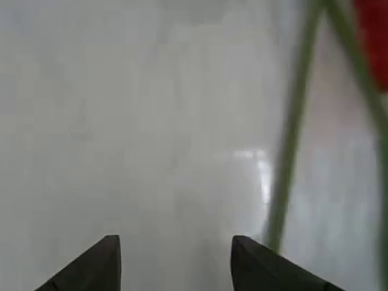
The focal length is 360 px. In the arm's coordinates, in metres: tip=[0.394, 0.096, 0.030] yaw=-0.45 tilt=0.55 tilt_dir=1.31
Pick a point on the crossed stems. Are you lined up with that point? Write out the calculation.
Crossed stems: at (287, 157)
Going straight down, the gripper lands at: (179, 254)
Error right in the image ≈ 0.042 m
Error up in the image ≈ 0.037 m
Image right, in the arm's axes = (cos(yaw), sin(yaw)) = (cos(-0.45), sin(-0.45)) = (0.900, -0.435)
Image up, in the arm's axes = (-sin(yaw), cos(yaw)) = (0.435, 0.900)
Move = error right × image right + error up × image up = 0.042 × (0.900, -0.435) + 0.037 × (0.435, 0.900) = (0.054, 0.015) m
Goal = tip + move = (0.394, 0.096) + (0.054, 0.015) = (0.448, 0.111) m
Length of the move = √(0.054² + 0.015²) = 0.056 m
Lined up (within 0.02 m)? 0.056 ≥ 0.02, so no
